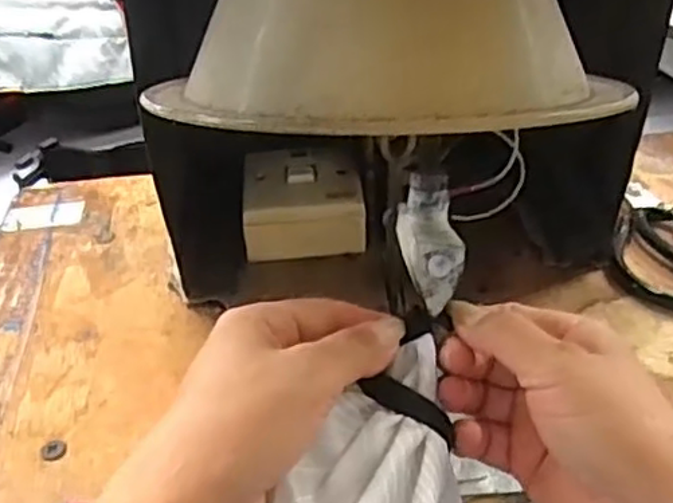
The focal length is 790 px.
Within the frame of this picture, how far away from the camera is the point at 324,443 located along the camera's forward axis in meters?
0.297

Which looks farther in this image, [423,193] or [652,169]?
[652,169]

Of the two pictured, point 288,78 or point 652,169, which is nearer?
point 288,78

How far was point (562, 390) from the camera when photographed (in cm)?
29.5

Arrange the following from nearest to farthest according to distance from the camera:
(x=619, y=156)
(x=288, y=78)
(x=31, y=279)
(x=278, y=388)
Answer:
1. (x=278, y=388)
2. (x=288, y=78)
3. (x=619, y=156)
4. (x=31, y=279)

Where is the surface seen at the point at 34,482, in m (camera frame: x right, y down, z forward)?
(-0.165, 0.126, 0.422)

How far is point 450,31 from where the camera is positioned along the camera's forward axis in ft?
0.995

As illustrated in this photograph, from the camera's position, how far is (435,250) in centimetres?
32.9

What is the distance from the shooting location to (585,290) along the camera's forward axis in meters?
0.534

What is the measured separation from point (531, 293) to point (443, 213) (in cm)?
19.3

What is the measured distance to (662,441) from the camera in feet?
0.910

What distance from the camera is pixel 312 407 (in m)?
0.279

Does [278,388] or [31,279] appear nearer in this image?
[278,388]

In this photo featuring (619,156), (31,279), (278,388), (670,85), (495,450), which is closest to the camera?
(278,388)

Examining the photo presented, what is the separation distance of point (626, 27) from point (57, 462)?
0.419 m

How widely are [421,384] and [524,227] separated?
0.969 feet

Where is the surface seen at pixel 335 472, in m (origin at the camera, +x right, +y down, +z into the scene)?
(-0.001, 0.083, 0.292)

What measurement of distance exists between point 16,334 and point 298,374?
1.037ft

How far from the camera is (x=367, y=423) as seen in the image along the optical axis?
0.310 meters

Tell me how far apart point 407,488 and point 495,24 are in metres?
0.184

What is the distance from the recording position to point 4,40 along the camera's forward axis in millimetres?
724

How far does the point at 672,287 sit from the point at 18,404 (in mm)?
428

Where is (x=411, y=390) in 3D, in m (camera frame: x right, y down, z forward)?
(0.031, 0.057, 0.322)
